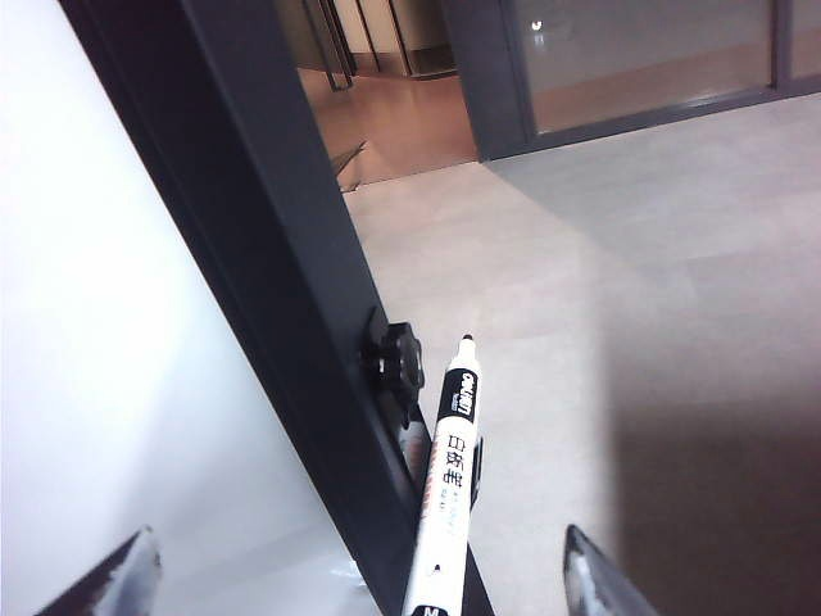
As shown by the wrist cam, the gripper reaches the marker pen at (x=438, y=570) in aim by moving down.
The forward distance from the fingertips along the gripper's pointing direction to the marker pen at (x=438, y=570) is 38 mm.
To grasp the marker pen at (x=438, y=570), the jaws have to slide right.
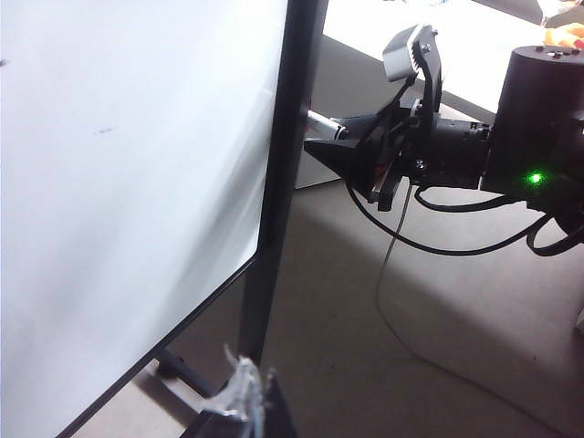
As shown by the wrist cam, the gripper reaches the whiteboard at (x=139, y=102) in aim by moving up.
The forward distance from the fingertips along the gripper's pointing direction to the whiteboard at (x=139, y=102) is 175 mm.
To grasp the whiteboard at (x=139, y=102), the jaws have to slide left.
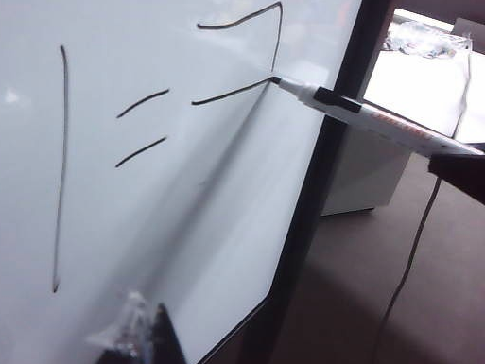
The forward distance from the fingertips along the gripper's pointing direction to the whiteboard at (x=183, y=225) is 162 mm.
